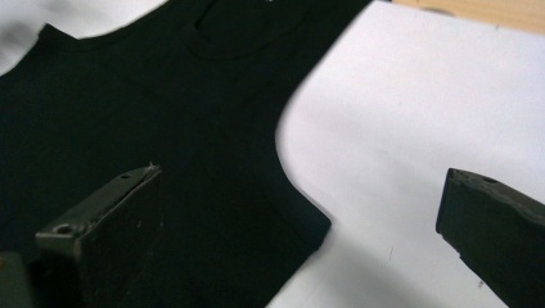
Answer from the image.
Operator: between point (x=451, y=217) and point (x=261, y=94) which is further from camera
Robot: point (x=261, y=94)
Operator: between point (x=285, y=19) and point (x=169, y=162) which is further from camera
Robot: point (x=285, y=19)
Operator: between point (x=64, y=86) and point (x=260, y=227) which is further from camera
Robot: point (x=64, y=86)
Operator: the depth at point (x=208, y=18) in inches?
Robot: 10.9
